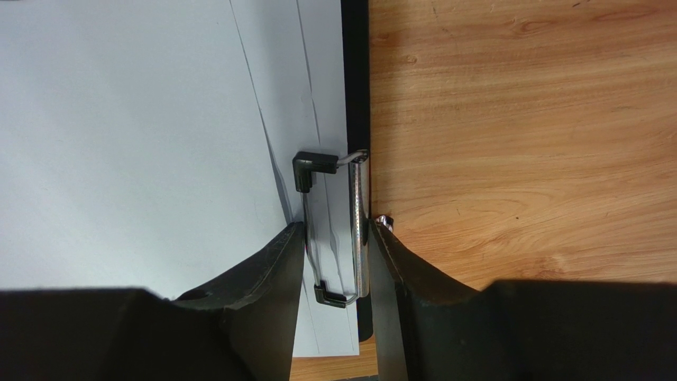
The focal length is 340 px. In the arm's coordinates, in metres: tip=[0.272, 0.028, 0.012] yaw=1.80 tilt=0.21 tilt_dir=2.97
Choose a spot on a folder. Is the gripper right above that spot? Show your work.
Folder: at (355, 79)
Going straight down, the gripper lands at: (332, 228)
Error right in the picture ≈ 0.008 m
Error up in the picture ≈ 0.066 m
Picture right, in the arm's axes = (cos(yaw), sin(yaw)) = (cos(1.80), sin(1.80)) = (-0.227, 0.974)
Picture up, in the arm's axes = (-sin(yaw), cos(yaw)) = (-0.974, -0.227)
Move = error right × picture right + error up × picture up = 0.008 × (-0.227, 0.974) + 0.066 × (-0.974, -0.227) = (-0.066, -0.007) m
Target = tip + move = (0.272, 0.028) + (-0.066, -0.007) = (0.206, 0.021) m
Distance to move = √((-0.066)² + (-0.007)²) = 0.066 m
Lined up (within 0.02 m)? 0.066 ≥ 0.02, so no
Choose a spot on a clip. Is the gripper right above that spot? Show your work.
Clip: at (360, 206)
Going straight down, the gripper lands at: (332, 228)
Error right in the picture ≈ 0.012 m
Error up in the picture ≈ 0.015 m
Picture right, in the arm's axes = (cos(yaw), sin(yaw)) = (cos(1.80), sin(1.80)) = (-0.227, 0.974)
Picture up, in the arm's axes = (-sin(yaw), cos(yaw)) = (-0.974, -0.227)
Move = error right × picture right + error up × picture up = 0.012 × (-0.227, 0.974) + 0.015 × (-0.974, -0.227) = (-0.017, 0.008) m
Target = tip + move = (0.272, 0.028) + (-0.017, 0.008) = (0.255, 0.036) m
Distance to move = √((-0.017)² + 0.008²) = 0.019 m
Lined up (within 0.02 m)? 0.019 < 0.02, so yes
